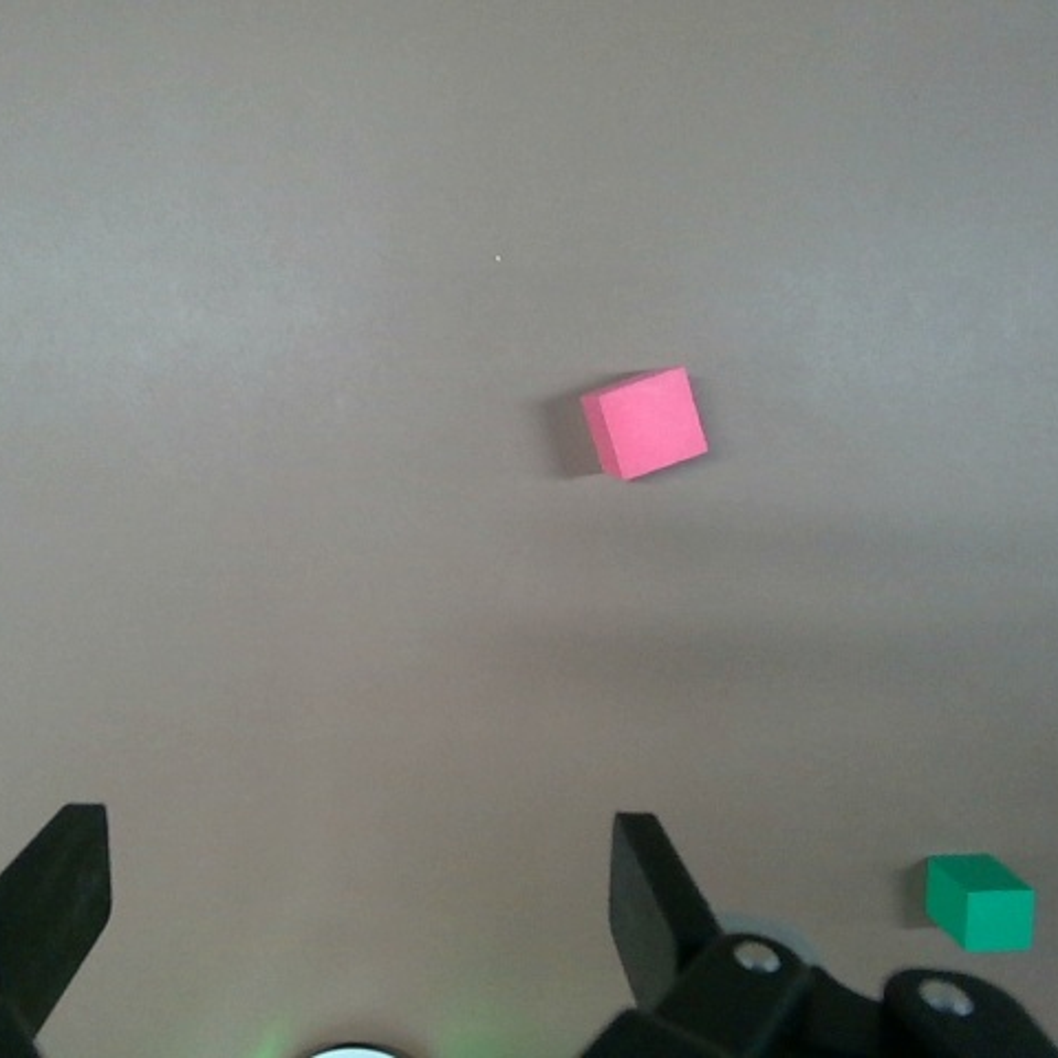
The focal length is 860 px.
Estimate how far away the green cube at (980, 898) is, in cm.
62.5
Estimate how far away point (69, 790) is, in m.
0.67
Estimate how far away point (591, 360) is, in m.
0.61
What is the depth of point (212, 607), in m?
0.65
